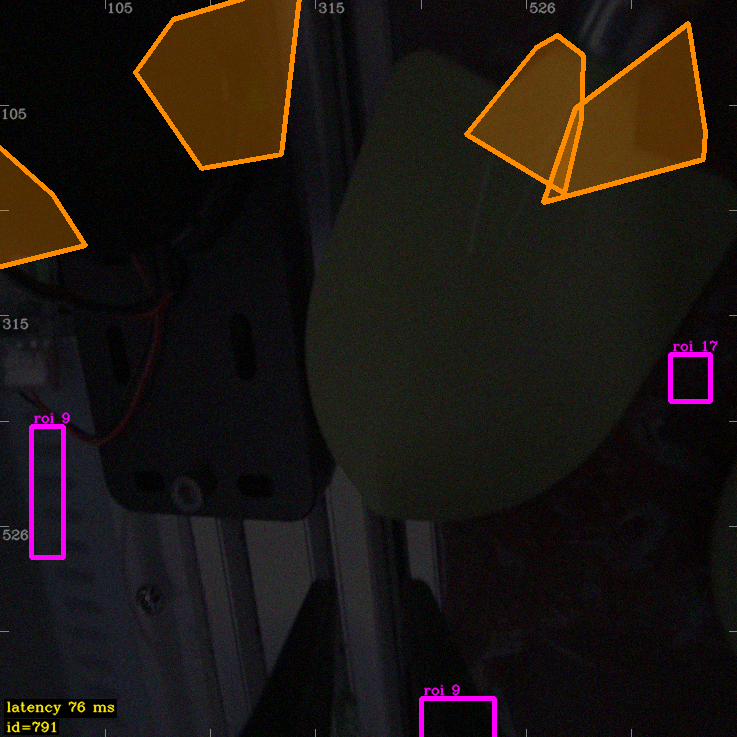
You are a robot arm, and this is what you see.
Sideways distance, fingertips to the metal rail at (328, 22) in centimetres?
left 1.0
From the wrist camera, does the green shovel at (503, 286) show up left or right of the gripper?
right
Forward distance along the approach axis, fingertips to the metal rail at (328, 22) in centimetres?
6.1
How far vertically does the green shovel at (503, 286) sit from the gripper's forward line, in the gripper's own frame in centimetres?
up 5.8
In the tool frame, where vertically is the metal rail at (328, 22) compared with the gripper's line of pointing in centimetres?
up 10.3
